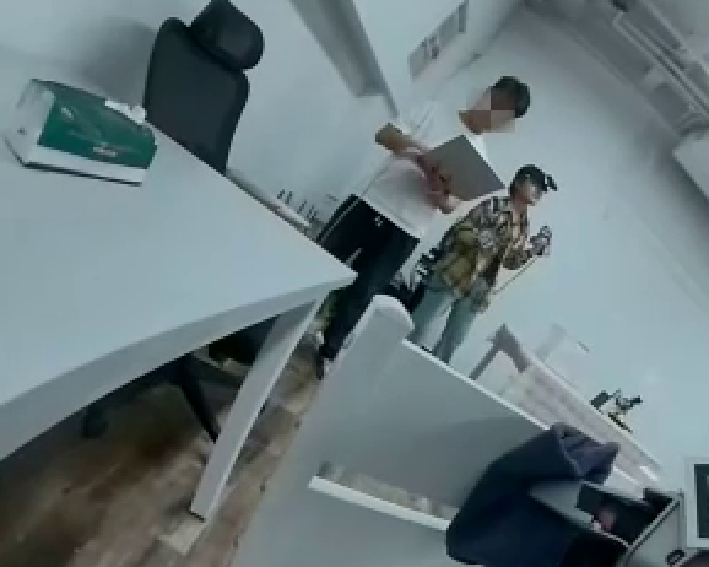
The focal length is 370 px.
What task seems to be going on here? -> One person seems to be operating a handheld device while another stands by holding a flat grey object.
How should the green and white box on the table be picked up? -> Gently, by its sides, without crushing it.
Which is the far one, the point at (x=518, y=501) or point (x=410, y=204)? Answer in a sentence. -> It would be point (x=410, y=204).
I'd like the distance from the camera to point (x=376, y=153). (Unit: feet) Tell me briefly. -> Estimated at 10.5 ft.
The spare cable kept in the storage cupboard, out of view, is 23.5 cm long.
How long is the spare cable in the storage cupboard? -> The spare cable is 23.5 cm long.
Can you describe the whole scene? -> This is a tilted view of a bright room with white walls, white tables and a wood-look floor. Two people stand near the back wall, one in a white top and dark trousers and the other in a patterned shirt and light blue jeans. A black office chair stands behind the table on the left, and a dark blue fabric item is draped at the lower right.
